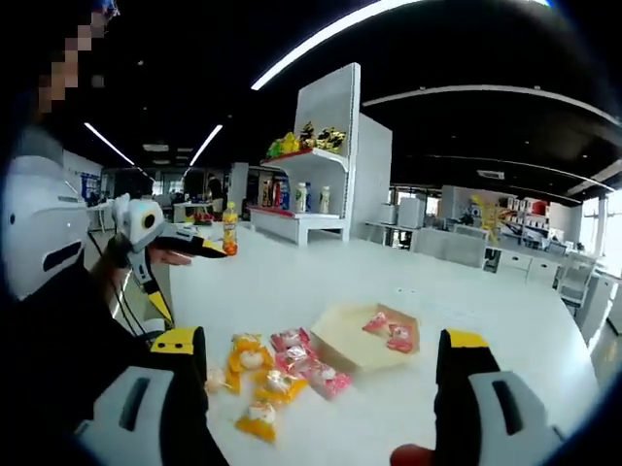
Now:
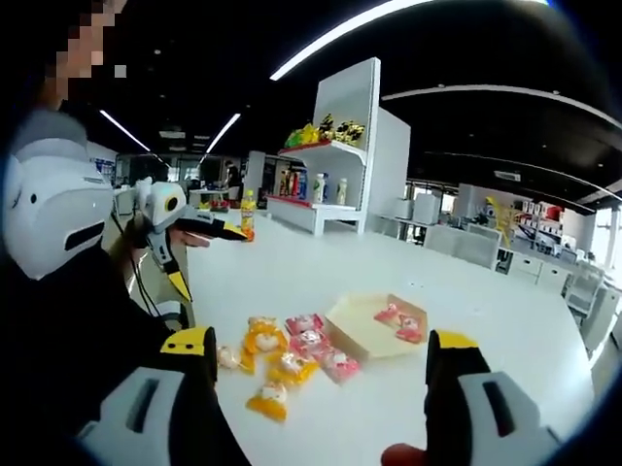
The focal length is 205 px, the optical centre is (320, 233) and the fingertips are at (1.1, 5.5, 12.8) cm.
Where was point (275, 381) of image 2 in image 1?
[262, 400]
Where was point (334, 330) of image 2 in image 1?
[321, 344]
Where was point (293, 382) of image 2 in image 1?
[281, 402]
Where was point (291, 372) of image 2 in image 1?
[278, 390]
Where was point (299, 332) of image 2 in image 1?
[285, 348]
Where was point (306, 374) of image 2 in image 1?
[294, 392]
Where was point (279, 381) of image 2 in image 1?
[266, 400]
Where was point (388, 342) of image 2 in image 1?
[379, 352]
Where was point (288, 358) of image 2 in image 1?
[274, 376]
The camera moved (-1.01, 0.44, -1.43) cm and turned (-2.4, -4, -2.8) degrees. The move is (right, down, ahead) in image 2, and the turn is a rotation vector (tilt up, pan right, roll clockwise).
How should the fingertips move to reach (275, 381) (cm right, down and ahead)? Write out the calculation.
Same point in image 1: (262, 400)
Lens distortion: too large to triangulate
Estimated depth ≈ 20.4 cm
Right of the camera ≈ -5.6 cm
Down from the camera ≈ 18.6 cm
From the fingertips = (right, down, depth) - fingertips = (-5.6, 18.6, 20.4) - (1.1, 5.5, 12.8) = (-6.7, 13.1, 7.6) cm
Between the fingers? no
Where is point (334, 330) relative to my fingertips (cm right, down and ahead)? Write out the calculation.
Same point in image 1: (321, 344)
Lens distortion: small
With the camera's turn undone = (321, 344) rotated by (2.4, 4, 2.8) degrees = (330, 334)
Shift in x = 330 - 334 = -4 px, too small to triangulate
Estimated depth ≈ 32.6 cm
Right of the camera ≈ 2.5 cm
Down from the camera ≈ 16.8 cm
From the fingertips = (right, down, depth) - fingertips = (2.5, 16.8, 32.6) - (1.1, 5.5, 12.8) = (1.4, 11.3, 19.8) cm
Between the fingers? no
